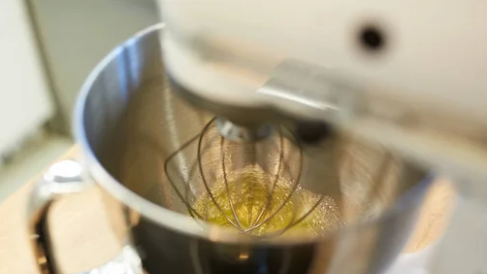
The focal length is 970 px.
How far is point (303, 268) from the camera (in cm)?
52.9
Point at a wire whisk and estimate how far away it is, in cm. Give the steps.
Pixel: (242, 182)
Edge pixels: (164, 162), (321, 201)
Size in the image = √((321 − 164)² + (201 − 162)²) = 162 px
Real size ≈ 11.7 cm
Depth = focal length × real size / size in the image = 970 × 11.7 / 162 = 70.1 cm
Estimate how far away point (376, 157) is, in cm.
62.4
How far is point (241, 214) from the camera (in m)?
0.719
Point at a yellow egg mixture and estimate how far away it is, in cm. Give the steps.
Pixel: (266, 205)
Edge pixels: (198, 197), (340, 215)
Size in the image = √((340 − 198)² + (215 − 197)²) = 143 px
Real size ≈ 10.5 cm
Depth = focal length × real size / size in the image = 970 × 10.5 / 143 = 71.2 cm
